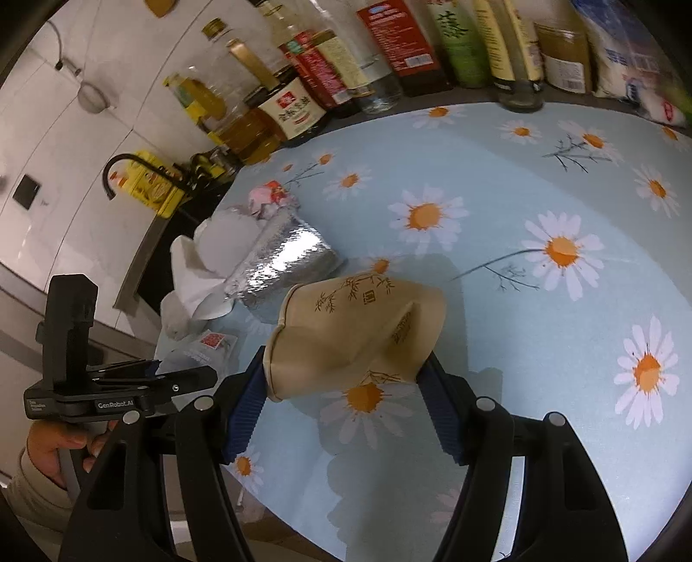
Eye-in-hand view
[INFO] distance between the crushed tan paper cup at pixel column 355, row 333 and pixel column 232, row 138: 0.458 meters
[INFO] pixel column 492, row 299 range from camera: 0.141 meters
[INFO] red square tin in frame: no
